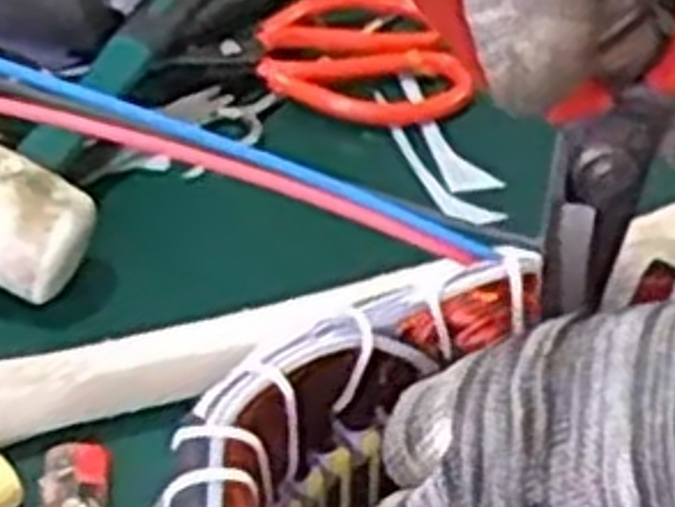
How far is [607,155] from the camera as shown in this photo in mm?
287

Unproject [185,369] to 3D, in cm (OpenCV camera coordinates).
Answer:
(-5.2, 4.0, 51.7)

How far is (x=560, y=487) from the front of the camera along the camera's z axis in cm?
25.2

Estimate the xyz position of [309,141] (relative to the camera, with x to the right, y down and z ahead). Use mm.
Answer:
(-12, -49, 667)

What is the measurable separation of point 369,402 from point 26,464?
0.220 m

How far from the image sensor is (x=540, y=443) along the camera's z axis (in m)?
0.256

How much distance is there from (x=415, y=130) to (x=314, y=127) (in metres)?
0.045

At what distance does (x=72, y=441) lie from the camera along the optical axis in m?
0.507

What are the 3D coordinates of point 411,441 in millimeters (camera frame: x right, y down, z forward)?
(14, 35, 287)

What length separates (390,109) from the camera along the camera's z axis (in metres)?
0.672

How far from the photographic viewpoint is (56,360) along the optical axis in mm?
507

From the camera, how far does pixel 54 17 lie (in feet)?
2.156

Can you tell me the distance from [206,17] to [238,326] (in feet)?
0.742

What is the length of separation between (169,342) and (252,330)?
1.19 inches

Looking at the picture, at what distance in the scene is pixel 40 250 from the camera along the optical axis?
21.52 inches

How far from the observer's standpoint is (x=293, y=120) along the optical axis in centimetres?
67.1
